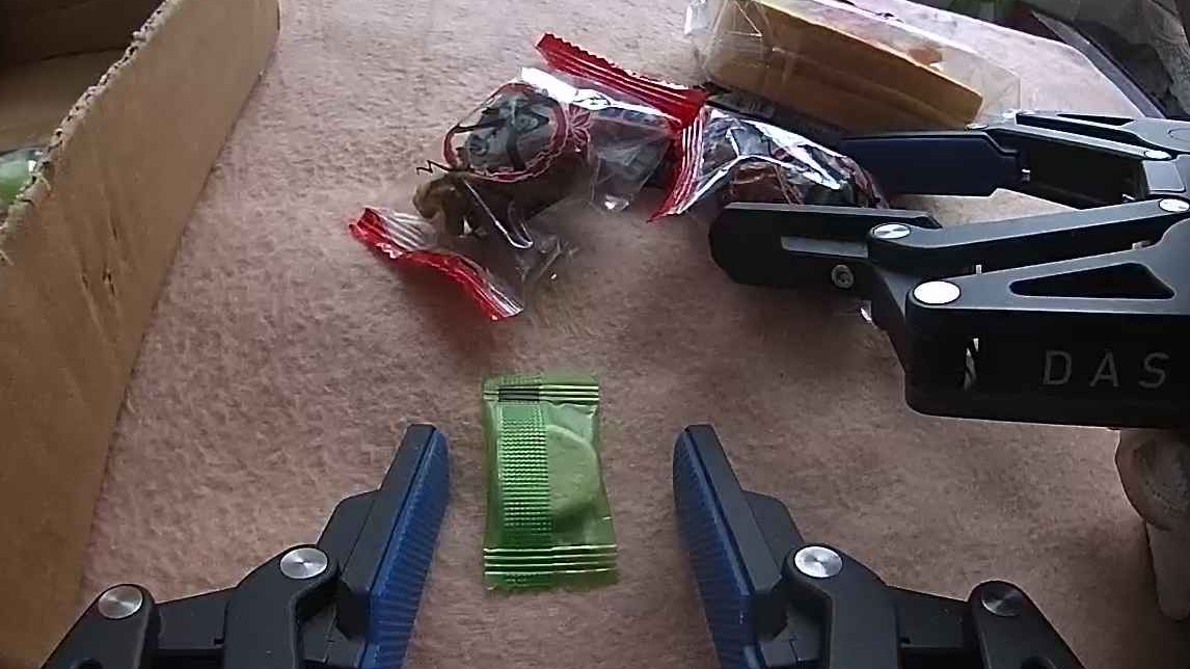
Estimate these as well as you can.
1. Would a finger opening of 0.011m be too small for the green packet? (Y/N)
Y
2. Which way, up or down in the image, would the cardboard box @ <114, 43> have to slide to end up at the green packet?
down
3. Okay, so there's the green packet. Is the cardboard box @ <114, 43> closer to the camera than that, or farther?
farther
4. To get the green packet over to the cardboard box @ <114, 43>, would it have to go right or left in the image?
left
